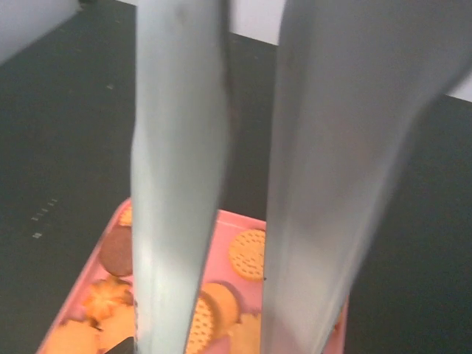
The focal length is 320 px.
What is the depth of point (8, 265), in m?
0.300
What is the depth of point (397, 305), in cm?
26.3
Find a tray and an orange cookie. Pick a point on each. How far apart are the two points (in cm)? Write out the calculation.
Tray: pixel (233, 223), depth ≈ 30.7 cm
Orange cookie: pixel (246, 250), depth ≈ 28.3 cm
Difference in the image plane ≈ 2.3 cm
Depth difference = 30.7 - 28.3 = 2.4 cm
Total distance = sqrt(difference in the image plane^2 + depth difference^2) = sqrt(2.3^2 + 2.4^2) = 3.3 cm
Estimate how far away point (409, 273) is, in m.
0.277
